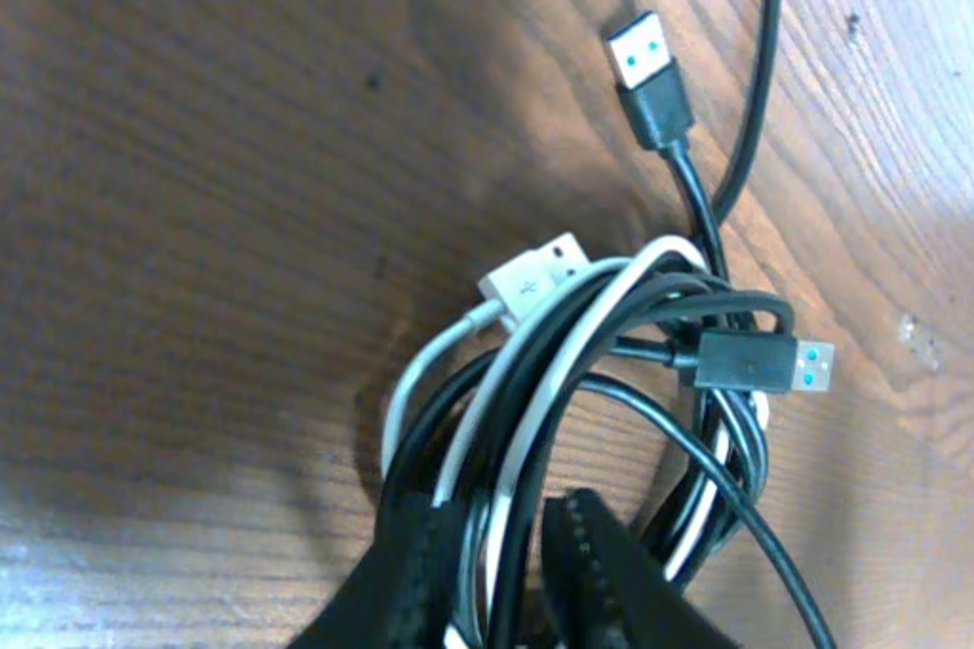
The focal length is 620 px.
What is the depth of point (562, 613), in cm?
8.3
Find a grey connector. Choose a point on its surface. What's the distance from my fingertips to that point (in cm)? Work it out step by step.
Where the fingertips would meet: pixel (479, 526), depth ≈ 9.5 cm
Grey connector: pixel (638, 50), depth ≈ 14.0 cm
Ahead = object depth − fingertip depth = 14.0 − 9.5 = 4.5 cm
Right of the fingertips ≈ 3.6 cm
Down from the fingertips ≈ -9.2 cm
Total distance = √(ahead² + right² + down²) = √(4.5² + 3.6² + (-9.2)²) = 10.9 cm
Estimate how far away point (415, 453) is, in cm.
11.6
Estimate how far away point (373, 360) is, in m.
0.12
